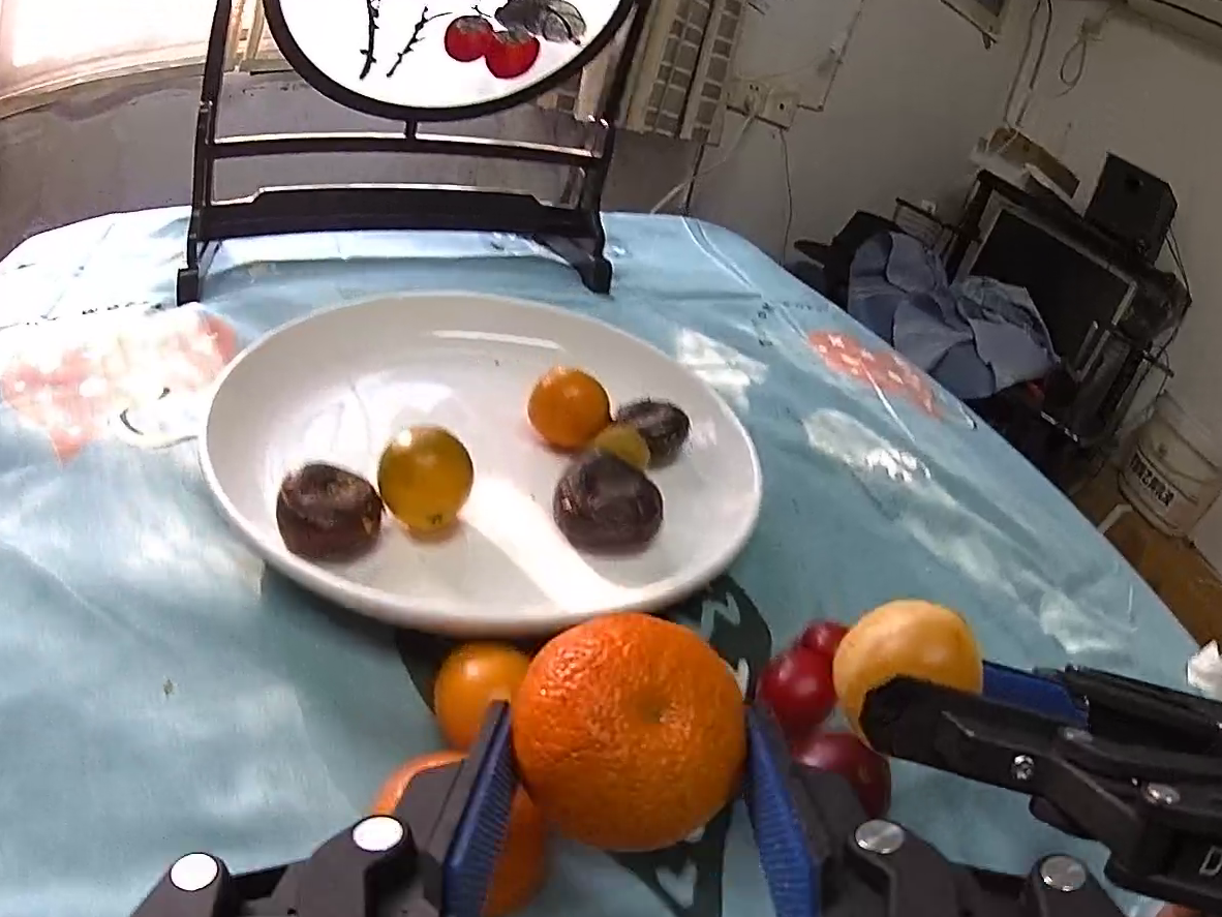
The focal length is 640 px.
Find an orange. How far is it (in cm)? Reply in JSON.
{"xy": [629, 729], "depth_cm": 10.1}
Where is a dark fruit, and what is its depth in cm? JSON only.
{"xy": [606, 506], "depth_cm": 25.1}
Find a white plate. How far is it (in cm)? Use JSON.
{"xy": [330, 384], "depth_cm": 29.5}
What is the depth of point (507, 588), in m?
0.235
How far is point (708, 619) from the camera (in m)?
0.256
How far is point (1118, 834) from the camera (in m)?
0.080
